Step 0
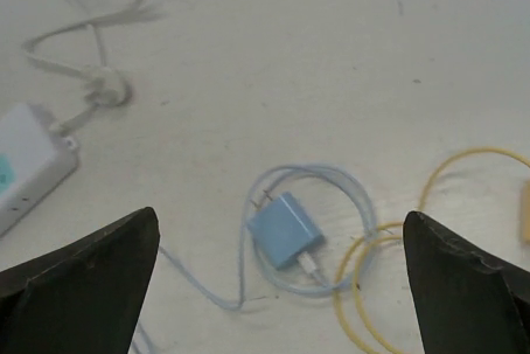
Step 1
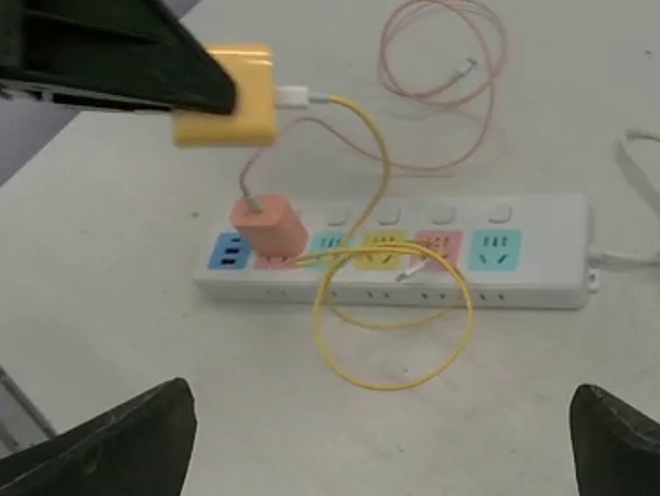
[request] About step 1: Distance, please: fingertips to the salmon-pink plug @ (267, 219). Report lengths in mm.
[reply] That's about 372 mm.
